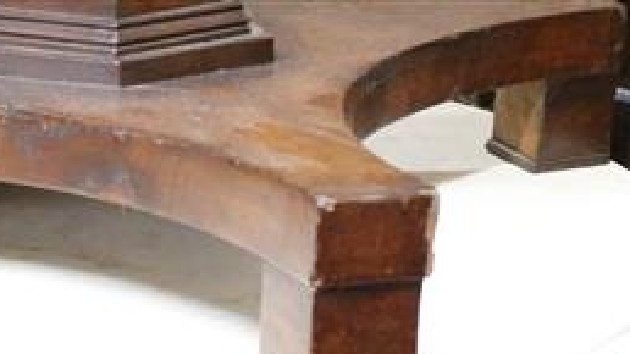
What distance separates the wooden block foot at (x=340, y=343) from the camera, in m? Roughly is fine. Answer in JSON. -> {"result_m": 2.3}
